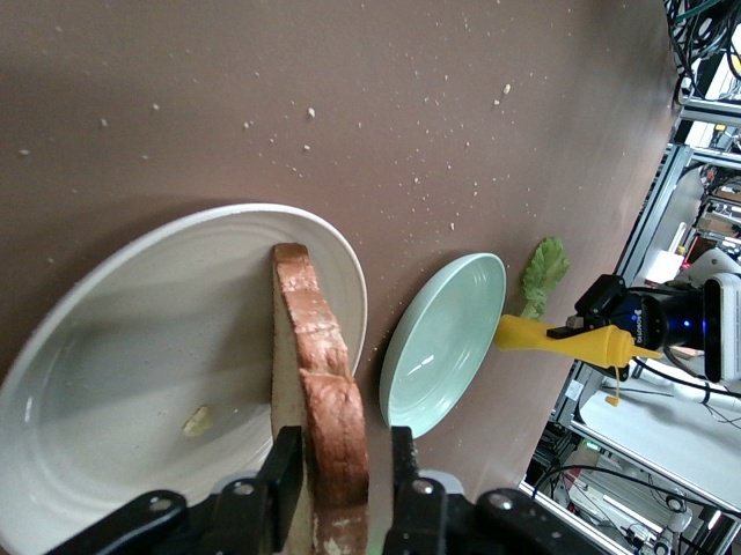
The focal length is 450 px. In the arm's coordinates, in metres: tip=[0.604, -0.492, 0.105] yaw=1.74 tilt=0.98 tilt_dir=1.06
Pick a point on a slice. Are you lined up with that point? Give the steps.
Slice: pixel (317, 399)
Spot straight below the gripper: (288, 405)
Offset right in the image ≈ -0.002 m
Offset up in the image ≈ 0.025 m
Image right, in the arm's axes = (cos(yaw), sin(yaw)) = (cos(1.74), sin(1.74)) = (-0.168, 0.986)
Image up, in the arm's axes = (-sin(yaw), cos(yaw)) = (-0.986, -0.168)
Move = offset right · image right + offset up · image up = -0.002 · (-0.168, 0.986) + 0.025 · (-0.986, -0.168) = (-0.024, -0.006) m
Goal = tip + move = (0.604, -0.492) + (-0.024, -0.006) = (0.580, -0.498) m
Distance to move = √((-0.024)² + (-0.006)²) = 0.025 m
Lined up (within 0.02 m)? 0.025 ≥ 0.02, so no
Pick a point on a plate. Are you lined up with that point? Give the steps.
Plate: pixel (160, 335)
Spot straight below the gripper: (288, 405)
Offset right in the image ≈ -0.017 m
Offset up in the image ≈ 0.014 m
Image right, in the arm's axes = (cos(yaw), sin(yaw)) = (cos(1.74), sin(1.74)) = (-0.168, 0.986)
Image up, in the arm's axes = (-sin(yaw), cos(yaw)) = (-0.986, -0.168)
Move = offset right · image right + offset up · image up = -0.017 · (-0.168, 0.986) + 0.014 · (-0.986, -0.168) = (-0.011, -0.019) m
Goal = tip + move = (0.604, -0.492) + (-0.011, -0.019) = (0.593, -0.511) m
Distance to move = √((-0.011)² + (-0.019)²) = 0.022 m
Lined up (within 0.02 m)? 0.022 ≥ 0.02, so no
